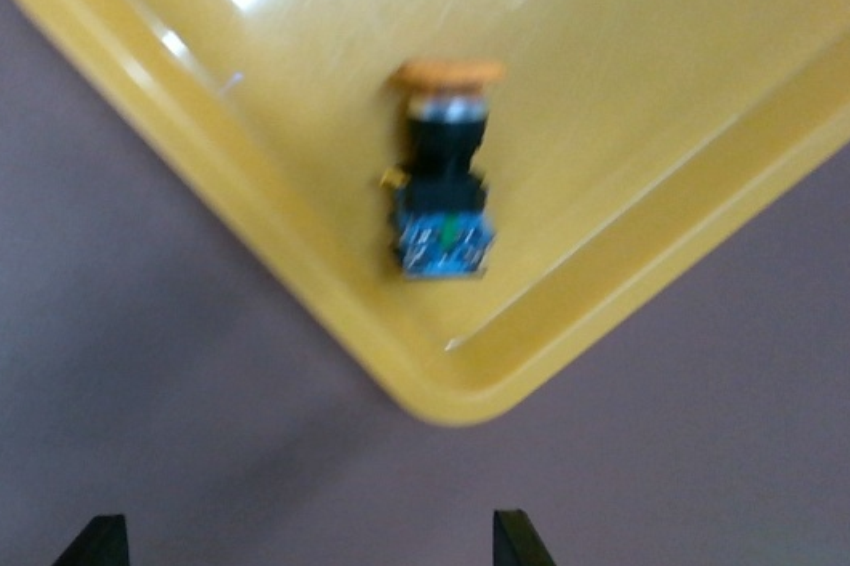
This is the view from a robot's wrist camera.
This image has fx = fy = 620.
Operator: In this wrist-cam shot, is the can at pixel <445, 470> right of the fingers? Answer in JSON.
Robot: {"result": null}
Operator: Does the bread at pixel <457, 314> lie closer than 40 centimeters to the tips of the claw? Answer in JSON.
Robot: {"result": null}
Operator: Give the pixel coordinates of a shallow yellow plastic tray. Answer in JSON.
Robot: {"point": [671, 101]}
